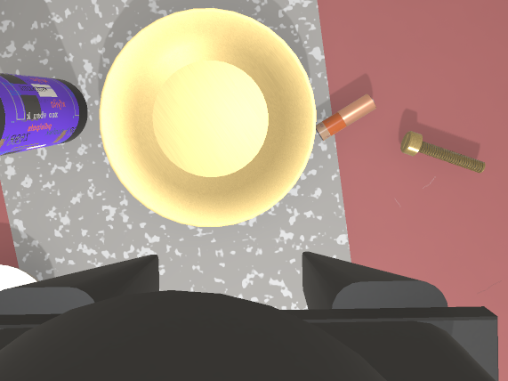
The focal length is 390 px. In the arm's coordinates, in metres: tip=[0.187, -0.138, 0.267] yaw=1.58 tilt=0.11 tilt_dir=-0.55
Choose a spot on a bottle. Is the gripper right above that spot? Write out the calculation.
Bottle: pixel (0, 114)
Where the gripper would land: (255, 178)
Error right in the image ≈ -0.145 m
Error up in the image ≈ 0.060 m
Image right, in the arm's axes = (cos(yaw), sin(yaw)) = (cos(1.58), sin(1.58)) = (-0.009, 1.000)
Image up, in the arm's axes = (-sin(yaw), cos(yaw)) = (-1.000, -0.009)
Move = error right · image right + error up · image up = -0.145 · (-0.009, 1.000) + 0.060 · (-1.000, -0.009) = (-0.059, -0.146) m
Target = tip + move = (0.187, -0.138) + (-0.059, -0.146) = (0.128, -0.284) m
Length of the move = √((-0.059)² + (-0.146)²) = 0.157 m
Lined up (within 0.02 m)? 0.157 ≥ 0.02, so no
